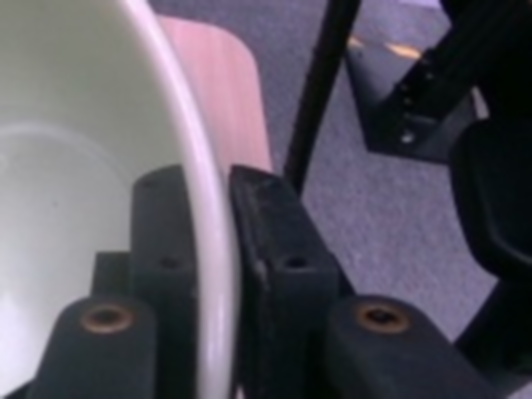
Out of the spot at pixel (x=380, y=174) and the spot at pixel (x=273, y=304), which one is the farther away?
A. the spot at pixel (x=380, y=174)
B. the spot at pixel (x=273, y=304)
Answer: A. the spot at pixel (x=380, y=174)
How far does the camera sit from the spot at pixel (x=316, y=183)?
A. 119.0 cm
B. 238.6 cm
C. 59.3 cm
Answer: A. 119.0 cm
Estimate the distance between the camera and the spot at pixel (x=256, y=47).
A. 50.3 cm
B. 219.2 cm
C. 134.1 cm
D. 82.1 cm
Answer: C. 134.1 cm
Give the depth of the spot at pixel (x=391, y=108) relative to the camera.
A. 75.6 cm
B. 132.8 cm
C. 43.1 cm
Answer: B. 132.8 cm
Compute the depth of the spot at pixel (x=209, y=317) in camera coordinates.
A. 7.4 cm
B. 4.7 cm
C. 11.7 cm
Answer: A. 7.4 cm
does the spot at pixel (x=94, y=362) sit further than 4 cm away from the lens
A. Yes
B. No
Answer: A. Yes
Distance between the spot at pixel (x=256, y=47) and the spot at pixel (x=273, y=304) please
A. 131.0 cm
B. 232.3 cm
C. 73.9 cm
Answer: A. 131.0 cm
